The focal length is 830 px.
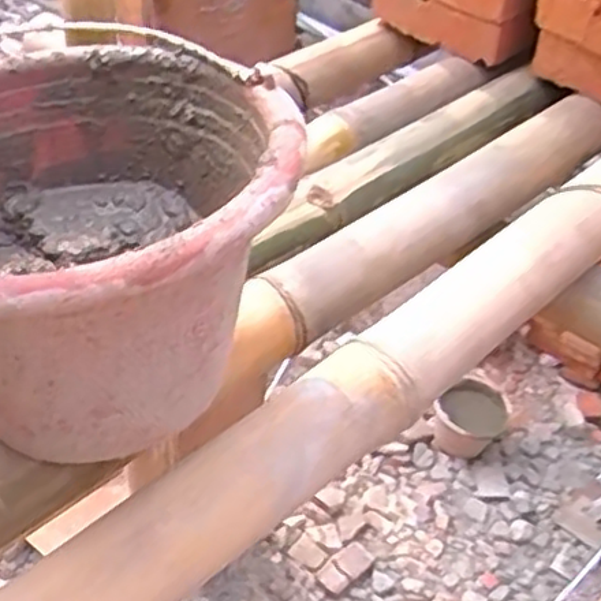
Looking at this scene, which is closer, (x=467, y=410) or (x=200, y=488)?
(x=200, y=488)

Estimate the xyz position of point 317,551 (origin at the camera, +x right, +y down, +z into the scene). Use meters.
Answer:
(0.052, 0.790, 2.598)

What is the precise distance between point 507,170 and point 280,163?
0.363m

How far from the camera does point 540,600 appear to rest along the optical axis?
8.255 ft

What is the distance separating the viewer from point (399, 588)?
2.537 meters

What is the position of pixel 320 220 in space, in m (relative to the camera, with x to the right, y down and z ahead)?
(0.014, -0.062, 0.664)

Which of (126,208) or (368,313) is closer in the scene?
(126,208)

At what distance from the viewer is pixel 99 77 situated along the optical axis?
506 mm

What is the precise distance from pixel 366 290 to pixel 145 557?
0.262m

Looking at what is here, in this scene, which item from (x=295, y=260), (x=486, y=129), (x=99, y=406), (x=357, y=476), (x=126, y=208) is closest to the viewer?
(x=99, y=406)

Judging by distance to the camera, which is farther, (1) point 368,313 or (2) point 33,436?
(1) point 368,313

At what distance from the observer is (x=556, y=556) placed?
264.9 centimetres

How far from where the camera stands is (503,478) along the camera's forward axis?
9.335ft

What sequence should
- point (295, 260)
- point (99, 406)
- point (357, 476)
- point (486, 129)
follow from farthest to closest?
point (357, 476) → point (486, 129) → point (295, 260) → point (99, 406)

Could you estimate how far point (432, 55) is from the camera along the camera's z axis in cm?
86.9

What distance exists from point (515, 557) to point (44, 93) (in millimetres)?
2494

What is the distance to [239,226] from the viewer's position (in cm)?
34.6

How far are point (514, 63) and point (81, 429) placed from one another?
1.955ft

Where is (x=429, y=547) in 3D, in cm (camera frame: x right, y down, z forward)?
(40.7, 78.6, 265.8)

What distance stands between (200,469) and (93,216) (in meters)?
0.178

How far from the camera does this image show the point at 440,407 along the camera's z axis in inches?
109.82

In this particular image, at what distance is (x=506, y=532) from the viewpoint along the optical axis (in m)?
2.719

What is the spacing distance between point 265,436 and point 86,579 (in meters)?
0.121
